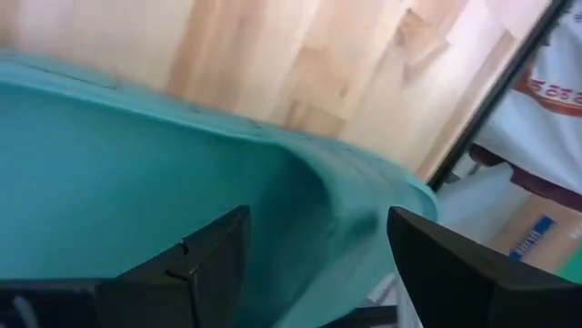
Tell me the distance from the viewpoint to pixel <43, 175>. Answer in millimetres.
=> 115 mm
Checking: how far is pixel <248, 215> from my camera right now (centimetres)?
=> 10.0 cm
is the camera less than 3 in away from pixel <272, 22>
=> no
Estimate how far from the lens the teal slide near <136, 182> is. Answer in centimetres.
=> 13.0 cm
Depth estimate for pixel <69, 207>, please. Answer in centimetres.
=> 12.4 cm
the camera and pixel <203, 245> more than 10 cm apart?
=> no
